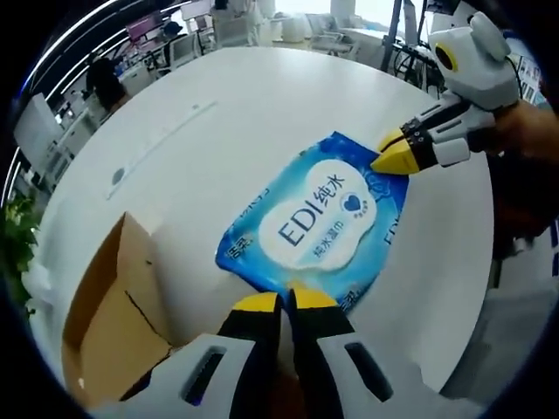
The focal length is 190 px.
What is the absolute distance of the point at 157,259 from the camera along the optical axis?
168mm

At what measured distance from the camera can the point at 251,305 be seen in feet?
0.270

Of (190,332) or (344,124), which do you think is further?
(344,124)

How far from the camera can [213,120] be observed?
0.279 meters

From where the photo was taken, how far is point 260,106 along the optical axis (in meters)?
0.287

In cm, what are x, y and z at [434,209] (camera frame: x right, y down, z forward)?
(18.7, 0.2, 17.8)

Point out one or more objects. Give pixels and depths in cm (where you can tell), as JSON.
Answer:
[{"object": "white table", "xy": [263, 113], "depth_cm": 27.4}, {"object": "open brown shoe box", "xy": [105, 323]}]

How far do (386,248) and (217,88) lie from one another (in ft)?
1.492

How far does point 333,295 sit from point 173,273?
0.524ft

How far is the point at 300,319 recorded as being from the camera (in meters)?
0.070

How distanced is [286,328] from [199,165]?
22.2 centimetres

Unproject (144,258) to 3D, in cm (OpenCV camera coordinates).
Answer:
(-11.7, 4.2, 11.5)

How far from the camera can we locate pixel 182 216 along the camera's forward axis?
0.632 ft

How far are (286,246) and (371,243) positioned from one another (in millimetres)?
67

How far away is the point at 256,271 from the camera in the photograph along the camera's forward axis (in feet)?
0.413

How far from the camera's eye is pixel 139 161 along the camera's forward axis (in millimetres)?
251

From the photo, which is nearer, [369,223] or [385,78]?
[369,223]

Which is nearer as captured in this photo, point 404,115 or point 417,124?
point 417,124
